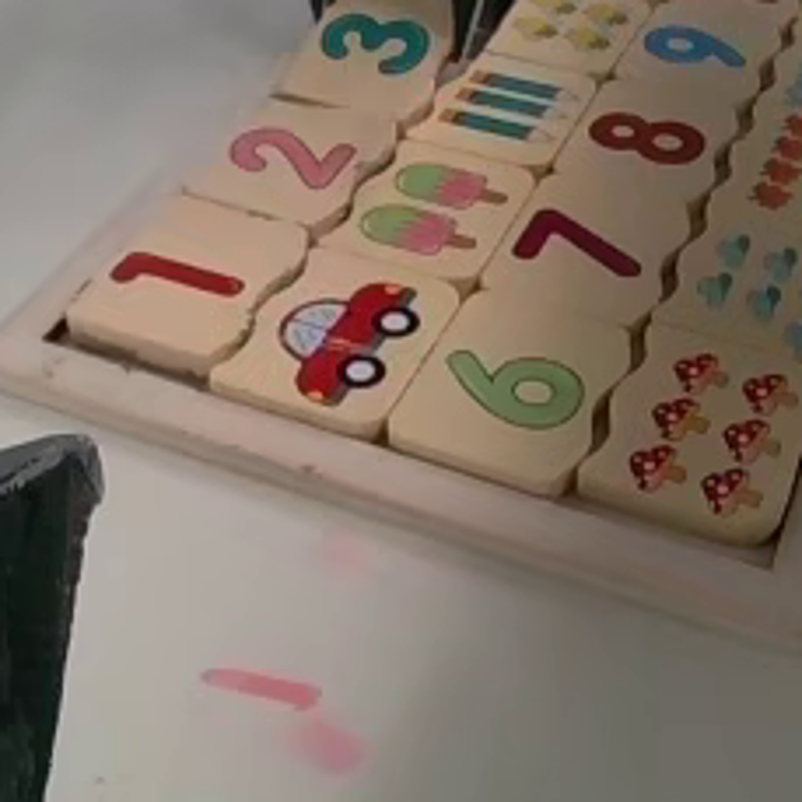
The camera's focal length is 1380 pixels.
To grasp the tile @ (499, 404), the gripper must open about 26 mm.
